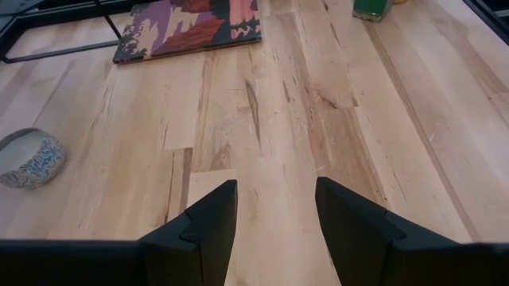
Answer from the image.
the small round patterned tin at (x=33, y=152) L-R distance from jaws	Left 23 centimeters
the small round patterned tin depth	25 centimeters
